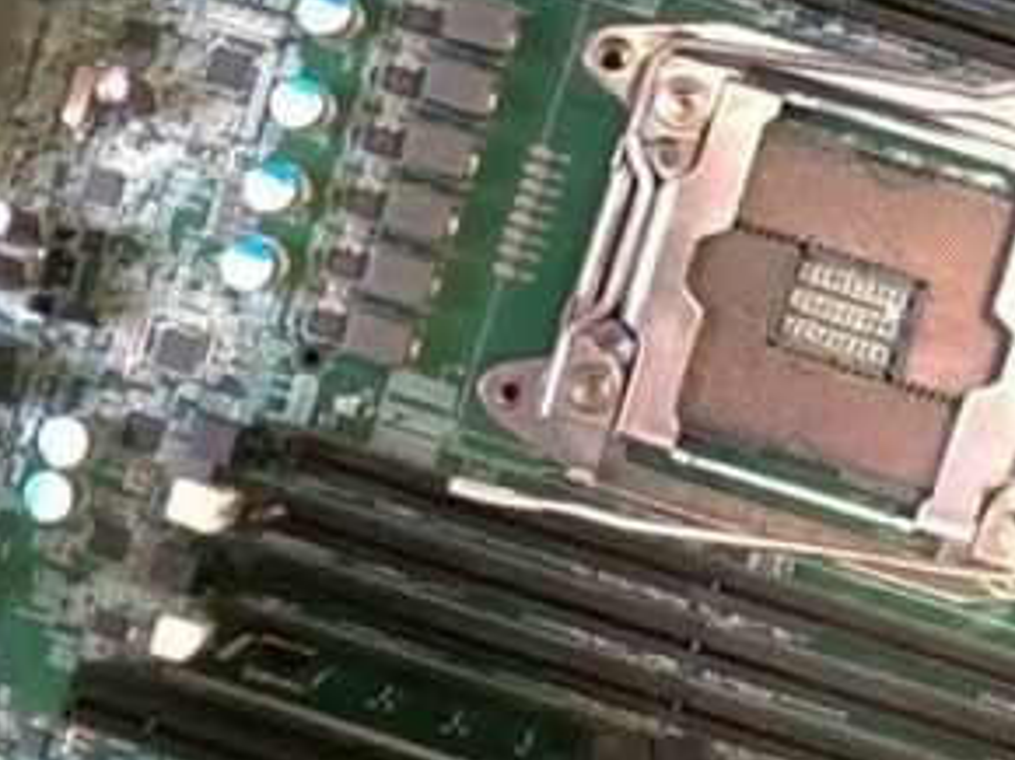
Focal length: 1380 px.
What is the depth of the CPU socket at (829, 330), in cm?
21.7
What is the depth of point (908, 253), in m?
0.22
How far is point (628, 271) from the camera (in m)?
0.22
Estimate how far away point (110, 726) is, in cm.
22.0
